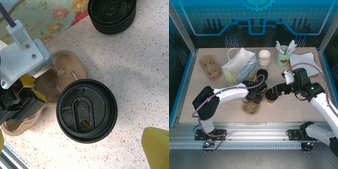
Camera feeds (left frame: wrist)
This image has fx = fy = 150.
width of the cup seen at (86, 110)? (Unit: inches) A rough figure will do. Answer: 3 inches.
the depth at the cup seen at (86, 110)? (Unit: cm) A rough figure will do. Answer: 20 centimetres.
